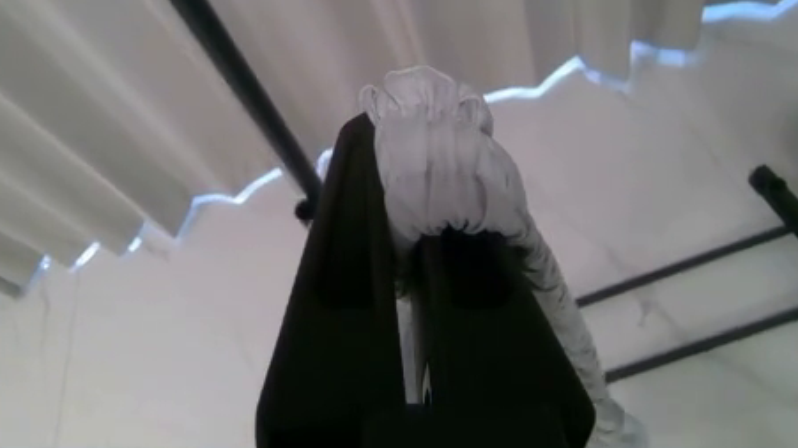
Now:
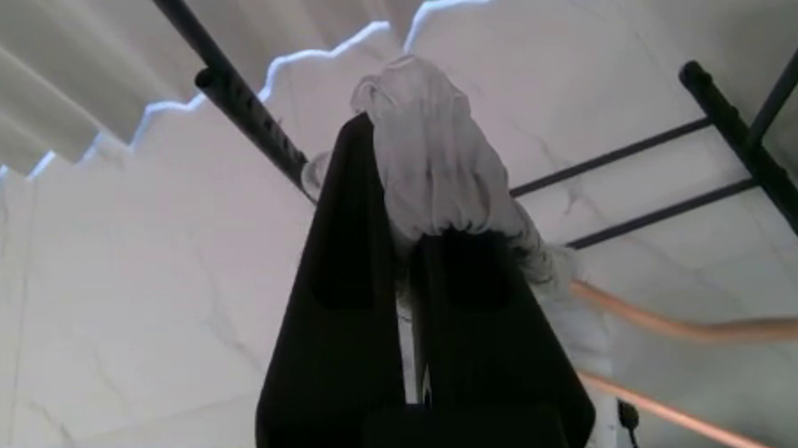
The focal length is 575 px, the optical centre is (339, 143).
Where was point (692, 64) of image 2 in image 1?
[763, 169]
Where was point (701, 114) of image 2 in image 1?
[778, 221]
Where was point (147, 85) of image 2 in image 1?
[193, 174]
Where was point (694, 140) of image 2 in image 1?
[773, 250]
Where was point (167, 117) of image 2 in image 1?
[214, 210]
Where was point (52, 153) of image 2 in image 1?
[96, 243]
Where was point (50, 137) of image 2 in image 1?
[94, 226]
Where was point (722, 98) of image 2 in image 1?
out of view
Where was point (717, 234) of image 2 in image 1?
out of view
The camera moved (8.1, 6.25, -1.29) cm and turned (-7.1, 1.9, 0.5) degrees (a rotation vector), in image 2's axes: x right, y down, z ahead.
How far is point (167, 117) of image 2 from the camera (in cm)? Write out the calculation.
Same point in image 1: (214, 210)
Lens distortion: small
With the camera's turn undone = (214, 210) rotated by (7.1, -1.9, -0.5) degrees = (195, 140)
Shift in x = 195 - 167 = 28 px
Pixels from centre = 195 - 339 = -144 px
Depth = (focal length * move right - pixels from centre * move ahead) / shift = (575 * 8.1 - (-144) * (-1.29)) / 28 = (4657.5 - 185.76) / 28 = 4471.74 / 28 = 159.7 cm
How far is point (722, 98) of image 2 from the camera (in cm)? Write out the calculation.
Same point in image 1: out of view, so can't triangulate
Estimated depth ≈ 111.7 cm
